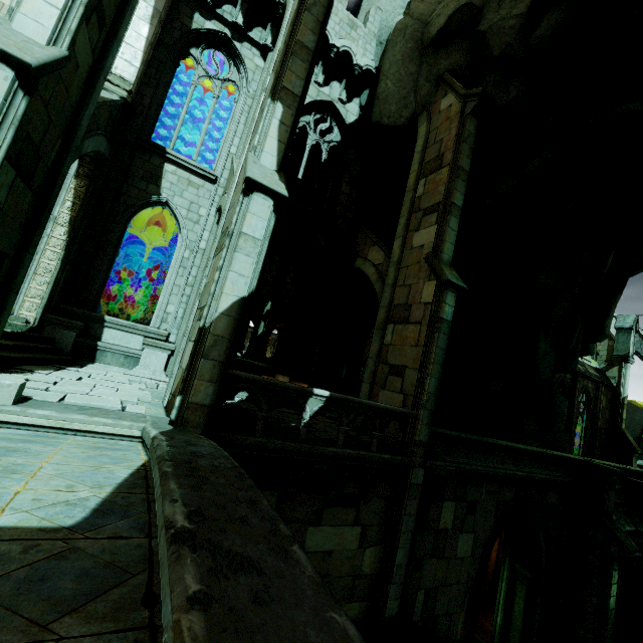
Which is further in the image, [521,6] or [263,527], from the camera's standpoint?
[521,6]

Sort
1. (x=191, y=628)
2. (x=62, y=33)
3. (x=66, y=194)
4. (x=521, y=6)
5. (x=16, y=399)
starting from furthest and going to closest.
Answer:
1. (x=521, y=6)
2. (x=66, y=194)
3. (x=62, y=33)
4. (x=16, y=399)
5. (x=191, y=628)

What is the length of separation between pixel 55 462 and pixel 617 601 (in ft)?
70.0

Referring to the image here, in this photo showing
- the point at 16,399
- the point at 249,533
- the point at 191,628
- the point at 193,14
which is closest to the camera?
the point at 191,628

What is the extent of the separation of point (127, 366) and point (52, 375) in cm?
293

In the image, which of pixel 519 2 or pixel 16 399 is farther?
pixel 519 2

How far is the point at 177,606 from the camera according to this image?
4.49 feet

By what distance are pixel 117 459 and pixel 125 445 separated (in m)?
1.44

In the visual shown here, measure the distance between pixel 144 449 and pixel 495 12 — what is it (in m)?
16.2

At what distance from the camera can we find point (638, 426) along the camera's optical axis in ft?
103

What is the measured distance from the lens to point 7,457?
3143 millimetres

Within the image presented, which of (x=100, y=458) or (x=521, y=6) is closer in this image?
(x=100, y=458)

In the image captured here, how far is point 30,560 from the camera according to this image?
1.79 meters

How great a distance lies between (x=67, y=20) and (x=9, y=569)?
807 cm

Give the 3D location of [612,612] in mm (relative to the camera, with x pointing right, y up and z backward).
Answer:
(10475, -10475, -11578)

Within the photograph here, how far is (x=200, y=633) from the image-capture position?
1245mm

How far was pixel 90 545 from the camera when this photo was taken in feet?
6.67

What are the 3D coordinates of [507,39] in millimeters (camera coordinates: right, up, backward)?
(6263, 9471, -10805)

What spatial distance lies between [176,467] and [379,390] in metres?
7.99

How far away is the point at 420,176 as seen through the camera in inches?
455

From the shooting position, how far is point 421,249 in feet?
33.9

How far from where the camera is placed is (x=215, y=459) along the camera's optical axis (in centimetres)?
332

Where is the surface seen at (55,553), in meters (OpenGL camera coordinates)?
(-1.56, -1.36, -1.89)
